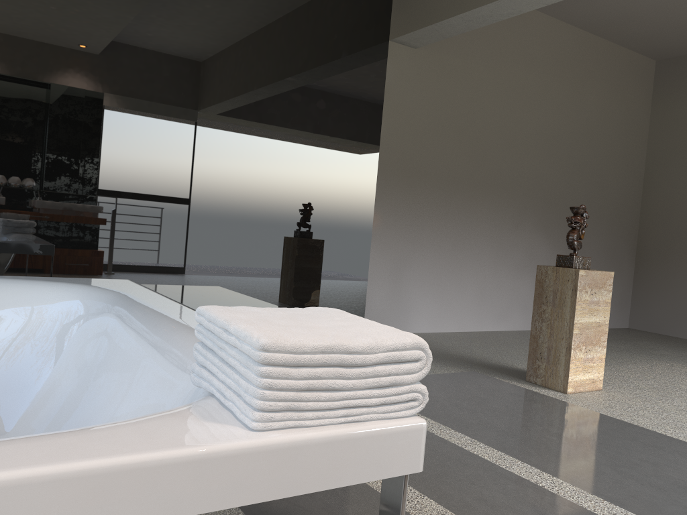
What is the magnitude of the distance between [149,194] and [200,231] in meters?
0.40

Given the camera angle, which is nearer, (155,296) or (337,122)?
(155,296)

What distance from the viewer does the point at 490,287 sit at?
5.46 metres

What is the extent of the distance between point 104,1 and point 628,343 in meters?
5.06

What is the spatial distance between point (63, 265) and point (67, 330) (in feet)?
5.10

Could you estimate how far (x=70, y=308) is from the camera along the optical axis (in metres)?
2.15

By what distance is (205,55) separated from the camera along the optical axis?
12.7 feet

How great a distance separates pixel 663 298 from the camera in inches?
252

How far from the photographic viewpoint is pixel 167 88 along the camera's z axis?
375 cm

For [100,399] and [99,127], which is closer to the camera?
[100,399]

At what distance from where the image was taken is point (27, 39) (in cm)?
331

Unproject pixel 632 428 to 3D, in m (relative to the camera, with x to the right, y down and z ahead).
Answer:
(1.34, 0.82, 2.76)

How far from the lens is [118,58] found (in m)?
3.58

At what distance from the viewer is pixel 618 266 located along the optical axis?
653 centimetres

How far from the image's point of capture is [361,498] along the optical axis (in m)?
1.77

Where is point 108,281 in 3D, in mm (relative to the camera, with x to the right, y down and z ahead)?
(-960, 122, 2429)

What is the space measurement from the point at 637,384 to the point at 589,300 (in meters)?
0.81

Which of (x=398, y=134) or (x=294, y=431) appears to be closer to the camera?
(x=294, y=431)

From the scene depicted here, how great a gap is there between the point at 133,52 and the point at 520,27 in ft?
11.5

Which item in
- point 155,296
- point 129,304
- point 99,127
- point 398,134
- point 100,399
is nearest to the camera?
point 100,399

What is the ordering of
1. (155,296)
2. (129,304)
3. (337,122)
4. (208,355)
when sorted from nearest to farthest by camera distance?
(208,355) < (129,304) < (155,296) < (337,122)

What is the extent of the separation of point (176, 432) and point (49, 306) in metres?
1.62

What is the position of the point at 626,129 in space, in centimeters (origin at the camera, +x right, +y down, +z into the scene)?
(306, -132, 643)
